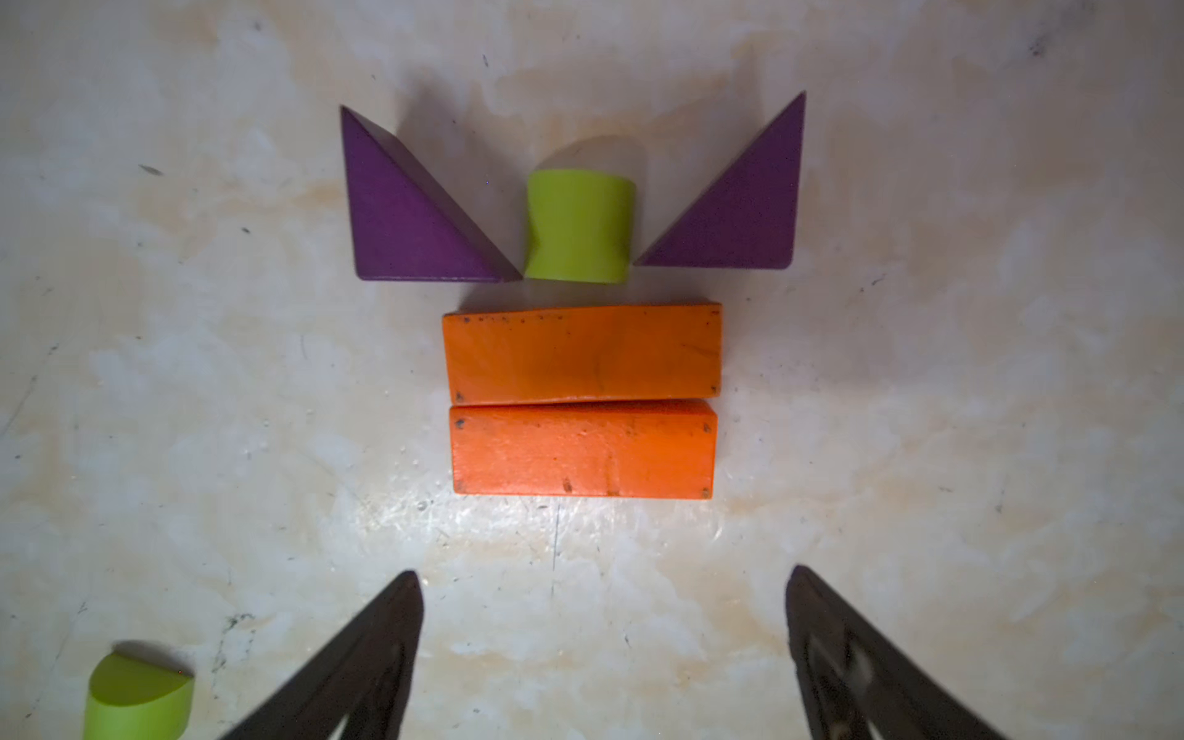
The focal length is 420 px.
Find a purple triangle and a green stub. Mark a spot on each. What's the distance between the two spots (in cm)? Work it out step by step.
Purple triangle: pixel (734, 229), depth ≈ 11.5 cm
Green stub: pixel (577, 201), depth ≈ 12.7 cm
Gap across the image ≈ 4.5 cm
Depth gap = 12.7 - 11.5 = 1.2 cm
Total distance = √(gap across the image² + depth gap²) = √(4.5² + 1.2²) = 4.7 cm
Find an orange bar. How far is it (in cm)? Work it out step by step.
Location: (631, 448)
Edge pixels: (452, 449), (714, 449)
Size in the image = 714 - 452 = 262 px
Real size ≈ 8.9 cm
Distance = focal length × real size / size in the image = 420 × 8.9 / 262 = 14.3 cm
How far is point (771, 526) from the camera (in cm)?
16.4
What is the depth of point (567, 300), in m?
0.149
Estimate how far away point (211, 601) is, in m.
0.170
